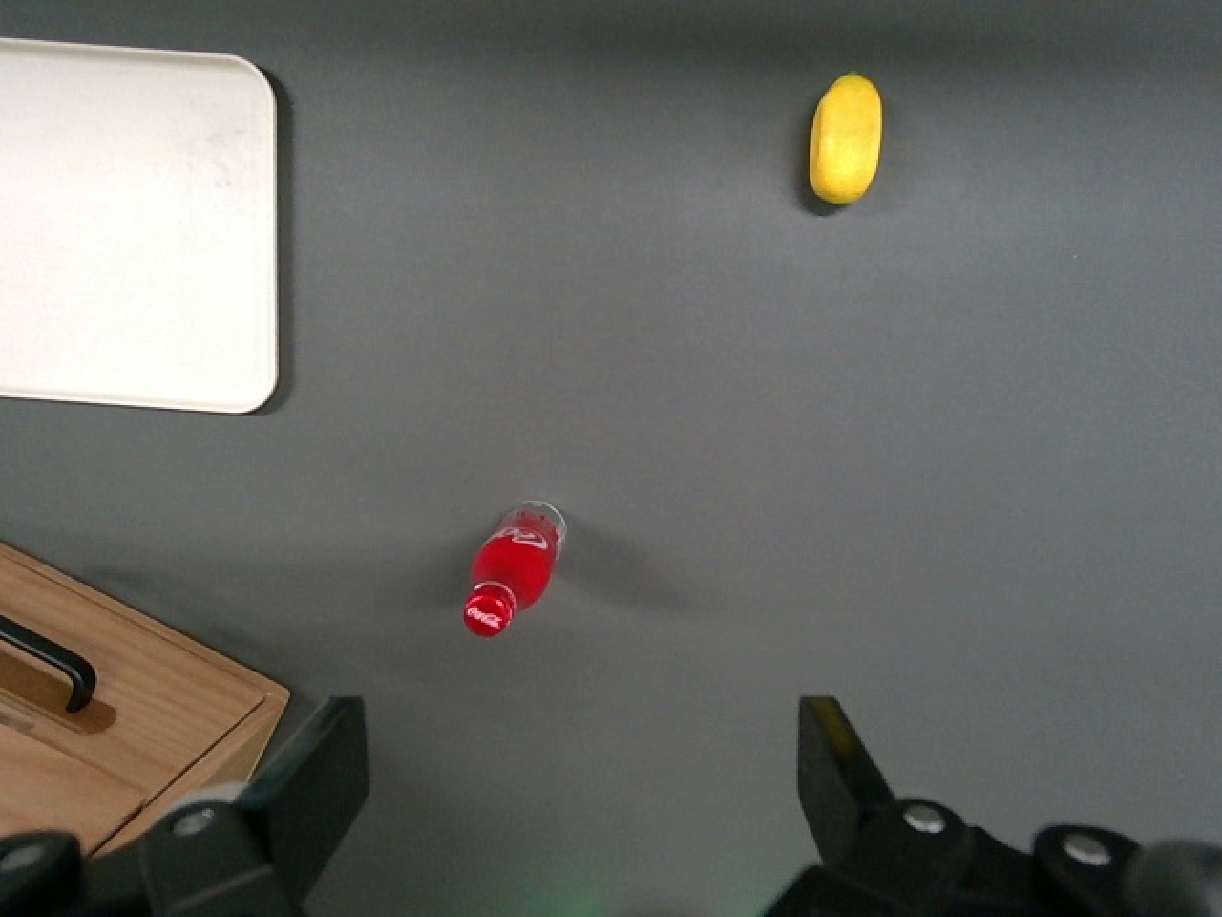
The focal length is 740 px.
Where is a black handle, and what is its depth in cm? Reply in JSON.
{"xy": [48, 660], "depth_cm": 50.5}
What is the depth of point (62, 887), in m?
0.093
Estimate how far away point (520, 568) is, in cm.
48.7
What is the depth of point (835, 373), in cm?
59.0
